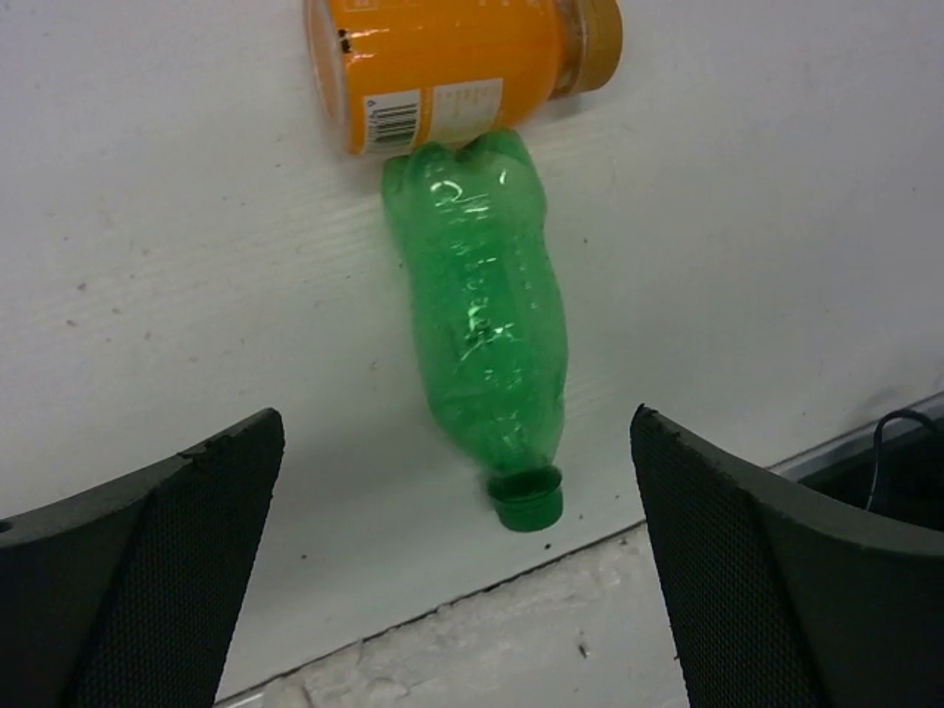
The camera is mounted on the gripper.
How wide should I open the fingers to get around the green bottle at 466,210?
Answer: About 0.058 m.
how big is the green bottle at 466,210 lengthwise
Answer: I'd guess 0.154 m.
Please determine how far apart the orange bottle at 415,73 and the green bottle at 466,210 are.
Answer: I'd say 0.047 m.
